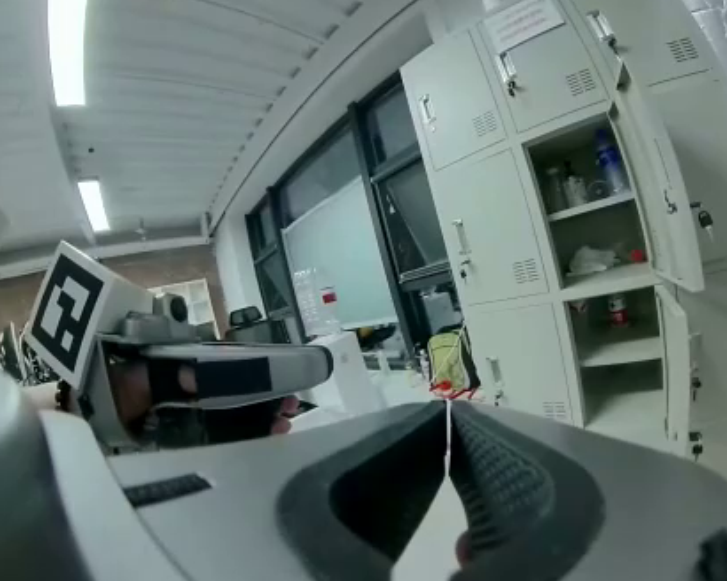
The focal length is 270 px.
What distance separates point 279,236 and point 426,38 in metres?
2.604

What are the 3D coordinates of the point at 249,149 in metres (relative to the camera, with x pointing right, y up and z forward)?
(-1.342, 1.511, 2.818)

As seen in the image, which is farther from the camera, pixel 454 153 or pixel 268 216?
pixel 268 216

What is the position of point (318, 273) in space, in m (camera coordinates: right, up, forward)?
(-0.301, 0.109, 1.833)

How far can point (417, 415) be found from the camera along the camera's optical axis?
0.318ft

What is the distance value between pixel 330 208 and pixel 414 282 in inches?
46.44

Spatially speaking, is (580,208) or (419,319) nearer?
(580,208)

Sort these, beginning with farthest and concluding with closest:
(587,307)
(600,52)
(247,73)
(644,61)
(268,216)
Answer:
(268,216) → (247,73) → (587,307) → (600,52) → (644,61)

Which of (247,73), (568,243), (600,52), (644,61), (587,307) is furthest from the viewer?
(247,73)

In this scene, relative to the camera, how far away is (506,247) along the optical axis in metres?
0.673

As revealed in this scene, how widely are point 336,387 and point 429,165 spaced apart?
135.6 centimetres

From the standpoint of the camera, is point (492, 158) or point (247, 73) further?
point (247, 73)

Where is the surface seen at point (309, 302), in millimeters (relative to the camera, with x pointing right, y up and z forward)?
(-352, -75, 1803)

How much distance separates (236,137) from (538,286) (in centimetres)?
319.0

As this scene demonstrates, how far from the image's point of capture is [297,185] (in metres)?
3.028

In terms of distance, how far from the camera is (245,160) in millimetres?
2948

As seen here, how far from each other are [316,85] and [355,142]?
1.851 ft

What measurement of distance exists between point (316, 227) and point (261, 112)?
4.162ft

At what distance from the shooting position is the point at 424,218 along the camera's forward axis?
6.066 feet

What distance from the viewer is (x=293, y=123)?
2.245m

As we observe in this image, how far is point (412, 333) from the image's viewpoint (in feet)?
6.650

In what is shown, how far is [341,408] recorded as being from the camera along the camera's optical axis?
1659 millimetres

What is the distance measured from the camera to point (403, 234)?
6.557 feet
